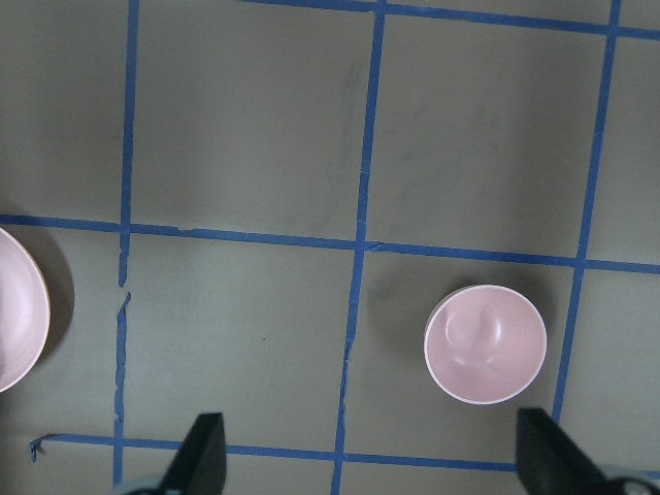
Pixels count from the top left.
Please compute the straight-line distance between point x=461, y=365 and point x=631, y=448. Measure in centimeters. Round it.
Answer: 22
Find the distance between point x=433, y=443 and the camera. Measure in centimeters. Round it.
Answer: 53
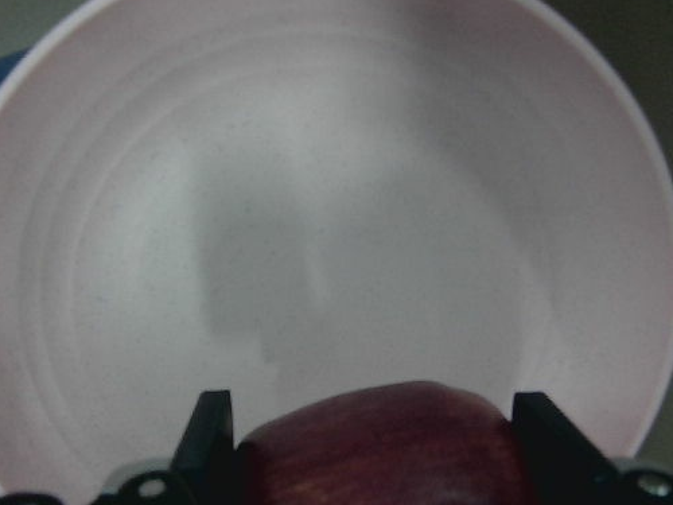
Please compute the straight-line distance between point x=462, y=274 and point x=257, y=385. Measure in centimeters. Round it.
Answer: 7
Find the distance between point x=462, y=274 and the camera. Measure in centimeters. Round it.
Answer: 18
